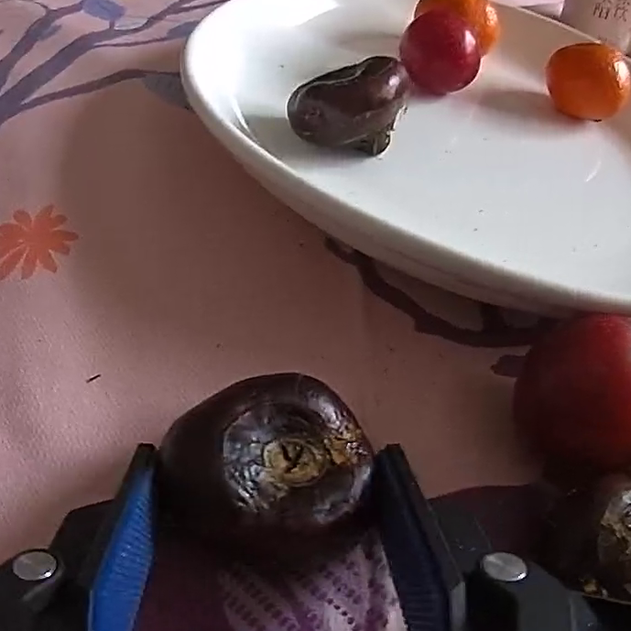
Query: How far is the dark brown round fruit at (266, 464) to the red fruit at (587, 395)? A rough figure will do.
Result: 3 inches.
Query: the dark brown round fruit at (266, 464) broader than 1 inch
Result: Yes.
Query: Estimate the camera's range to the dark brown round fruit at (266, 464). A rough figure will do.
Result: 4 inches.
